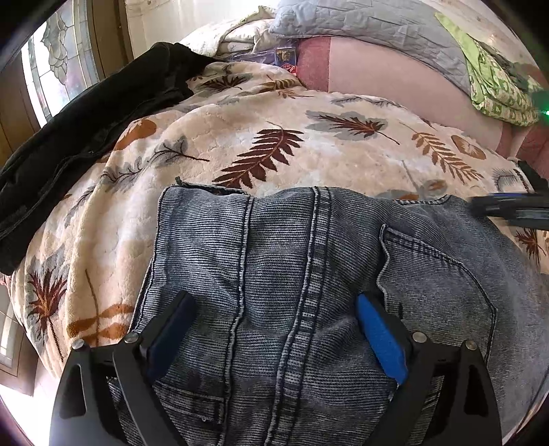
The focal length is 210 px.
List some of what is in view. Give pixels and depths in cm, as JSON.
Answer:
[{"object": "jeans", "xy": [309, 292], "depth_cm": 10.1}, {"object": "leaf blanket", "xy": [275, 144], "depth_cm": 24.5}]

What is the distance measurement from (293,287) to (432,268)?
0.336 ft

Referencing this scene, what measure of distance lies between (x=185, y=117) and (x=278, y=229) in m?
0.238

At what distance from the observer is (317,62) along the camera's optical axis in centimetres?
42.4

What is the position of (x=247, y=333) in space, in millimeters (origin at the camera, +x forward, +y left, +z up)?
(97, 13, -49)

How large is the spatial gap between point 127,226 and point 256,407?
17.4 centimetres

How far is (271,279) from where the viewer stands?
105mm

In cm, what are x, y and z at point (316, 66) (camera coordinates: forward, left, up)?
(43.1, -11.7, 46.5)

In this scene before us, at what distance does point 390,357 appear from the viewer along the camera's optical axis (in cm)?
6.5

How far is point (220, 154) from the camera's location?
0.750ft

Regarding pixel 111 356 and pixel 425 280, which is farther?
pixel 425 280

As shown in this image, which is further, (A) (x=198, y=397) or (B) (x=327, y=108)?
(B) (x=327, y=108)

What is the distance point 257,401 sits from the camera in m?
0.078

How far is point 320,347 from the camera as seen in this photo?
86 mm

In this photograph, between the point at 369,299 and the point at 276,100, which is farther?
the point at 276,100

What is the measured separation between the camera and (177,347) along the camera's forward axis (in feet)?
0.262

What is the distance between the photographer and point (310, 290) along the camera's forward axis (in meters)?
0.101

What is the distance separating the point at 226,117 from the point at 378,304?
0.939 ft
